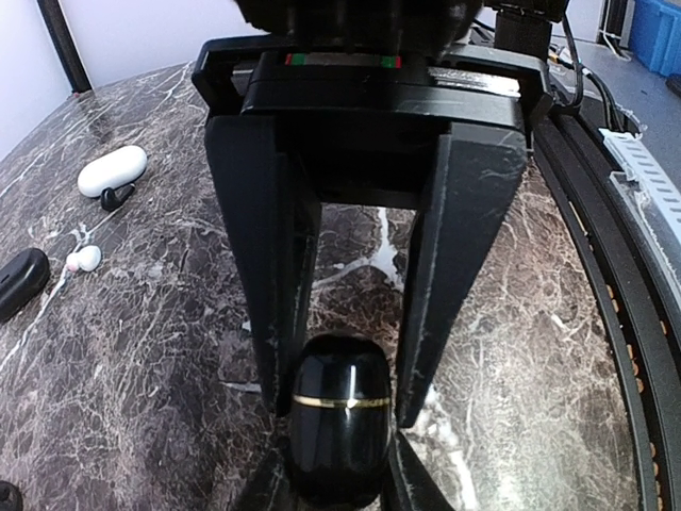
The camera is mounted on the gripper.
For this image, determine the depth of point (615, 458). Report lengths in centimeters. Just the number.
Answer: 10.3
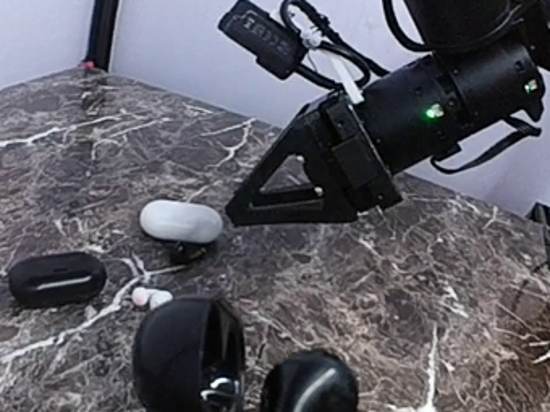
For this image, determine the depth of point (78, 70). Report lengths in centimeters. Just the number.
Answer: 78.5
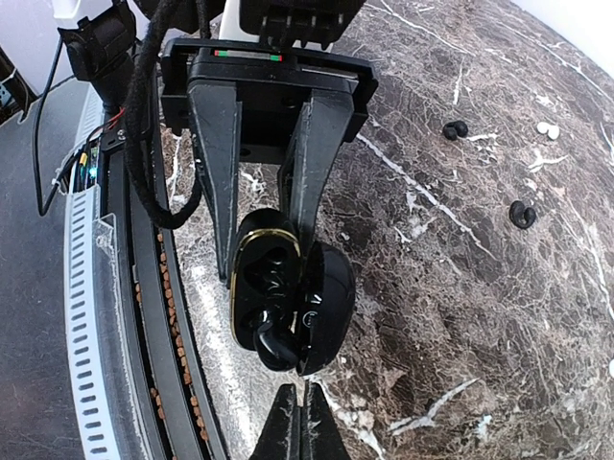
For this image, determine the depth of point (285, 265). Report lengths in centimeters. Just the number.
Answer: 10.7
